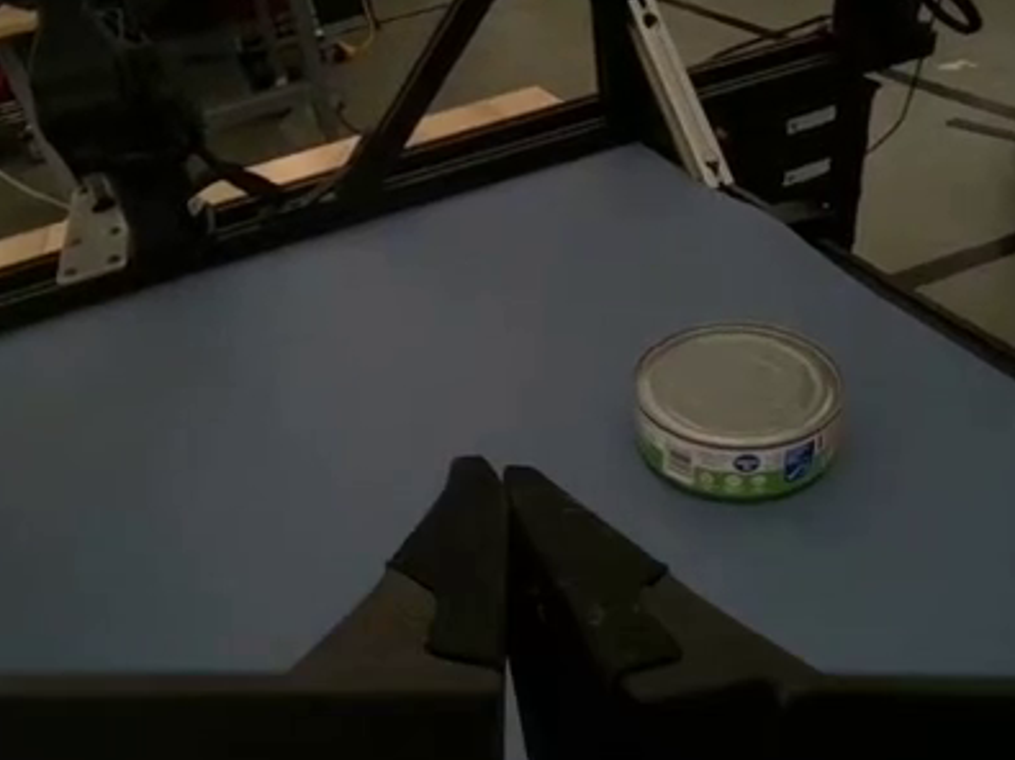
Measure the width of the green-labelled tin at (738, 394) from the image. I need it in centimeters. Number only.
7.9
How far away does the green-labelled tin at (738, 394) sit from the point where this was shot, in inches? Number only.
13.6
